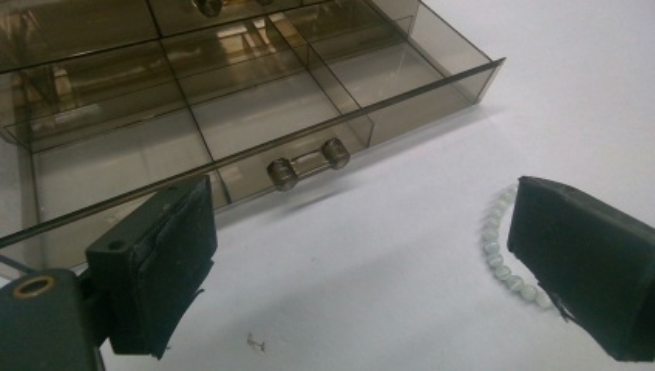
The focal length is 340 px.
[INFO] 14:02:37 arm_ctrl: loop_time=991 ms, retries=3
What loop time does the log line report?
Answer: 991 ms
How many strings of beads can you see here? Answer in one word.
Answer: One
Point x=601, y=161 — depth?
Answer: It's 6.8 inches away.
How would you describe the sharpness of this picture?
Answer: A little soft and grainy
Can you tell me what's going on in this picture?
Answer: Two dark gripper jaws are held over a white surface, with a see-through brownish drawer divided into compartments and a string of pale beads nearby.
